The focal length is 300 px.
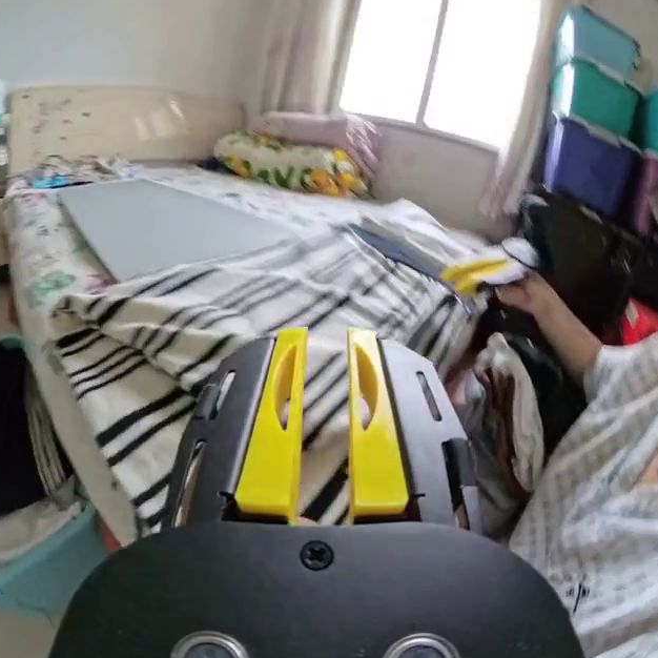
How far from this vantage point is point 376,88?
2.19 m

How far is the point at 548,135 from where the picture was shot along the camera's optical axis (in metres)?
1.32

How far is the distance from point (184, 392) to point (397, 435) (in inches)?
10.07

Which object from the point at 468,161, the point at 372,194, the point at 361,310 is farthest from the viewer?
the point at 372,194

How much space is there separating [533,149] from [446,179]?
0.73 metres

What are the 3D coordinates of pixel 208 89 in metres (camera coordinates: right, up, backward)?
(-1.204, 2.405, -2.225)

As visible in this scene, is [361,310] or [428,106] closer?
[361,310]

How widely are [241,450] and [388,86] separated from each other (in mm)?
3101

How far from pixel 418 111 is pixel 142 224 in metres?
2.48

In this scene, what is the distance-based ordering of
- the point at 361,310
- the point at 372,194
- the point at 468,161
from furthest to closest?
1. the point at 372,194
2. the point at 468,161
3. the point at 361,310

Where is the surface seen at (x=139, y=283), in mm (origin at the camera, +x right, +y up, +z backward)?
(-264, 63, -356)

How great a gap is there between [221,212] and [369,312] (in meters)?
0.69

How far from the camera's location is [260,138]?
2.01 metres

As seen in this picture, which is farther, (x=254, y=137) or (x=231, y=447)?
(x=254, y=137)

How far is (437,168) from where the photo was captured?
2021 mm

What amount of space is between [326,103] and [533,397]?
9.685 ft

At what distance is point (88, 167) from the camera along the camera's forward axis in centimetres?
133.3

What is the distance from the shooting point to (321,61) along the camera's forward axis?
199.2 cm

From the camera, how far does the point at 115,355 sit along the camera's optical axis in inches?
11.37

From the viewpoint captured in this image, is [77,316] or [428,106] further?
[428,106]

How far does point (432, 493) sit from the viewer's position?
0.06 meters

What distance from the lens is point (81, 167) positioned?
1296 mm

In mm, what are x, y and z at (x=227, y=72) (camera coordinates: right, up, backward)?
(-1053, 2693, -2265)
